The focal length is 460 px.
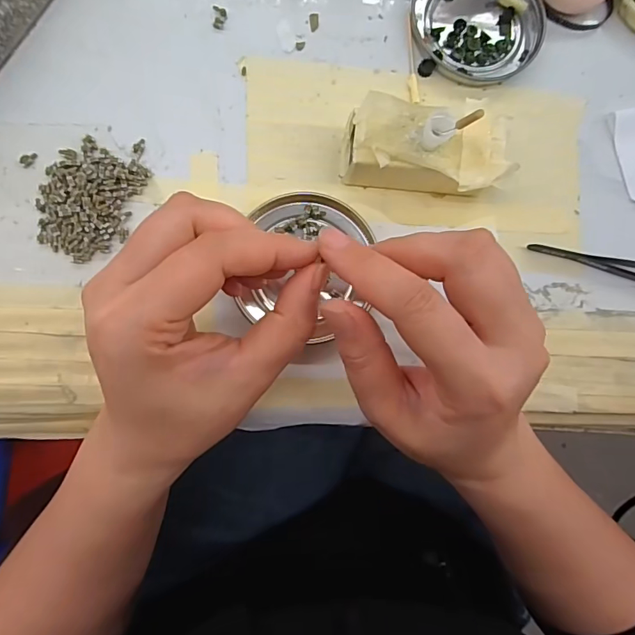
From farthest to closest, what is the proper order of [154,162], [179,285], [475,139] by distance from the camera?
[154,162], [475,139], [179,285]

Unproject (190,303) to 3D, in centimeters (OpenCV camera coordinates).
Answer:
(-4.3, -0.6, 15.5)

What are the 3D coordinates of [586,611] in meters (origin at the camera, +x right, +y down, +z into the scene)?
(0.144, 0.156, 0.250)

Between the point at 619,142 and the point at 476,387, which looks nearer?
the point at 476,387

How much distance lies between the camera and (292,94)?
25.6 centimetres

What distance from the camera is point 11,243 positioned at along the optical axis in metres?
0.241

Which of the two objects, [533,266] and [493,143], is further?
[533,266]

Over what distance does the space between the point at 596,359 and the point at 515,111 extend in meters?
0.151

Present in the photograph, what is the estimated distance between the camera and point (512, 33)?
0.871 ft

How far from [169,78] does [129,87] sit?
0.074 feet

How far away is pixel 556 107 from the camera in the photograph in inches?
10.34

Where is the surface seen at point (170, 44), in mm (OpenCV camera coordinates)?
(-83, -156, 253)

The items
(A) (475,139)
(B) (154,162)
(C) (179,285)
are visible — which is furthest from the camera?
(B) (154,162)

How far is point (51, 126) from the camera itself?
246mm

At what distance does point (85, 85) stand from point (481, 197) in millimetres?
231

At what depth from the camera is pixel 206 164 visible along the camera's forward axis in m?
0.250

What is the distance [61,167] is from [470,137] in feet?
0.701

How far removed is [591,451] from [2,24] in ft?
3.907

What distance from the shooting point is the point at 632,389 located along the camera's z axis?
257 mm

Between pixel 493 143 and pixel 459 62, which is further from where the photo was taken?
pixel 459 62

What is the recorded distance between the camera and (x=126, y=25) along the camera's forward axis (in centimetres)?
25.3

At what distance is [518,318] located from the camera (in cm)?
16.5
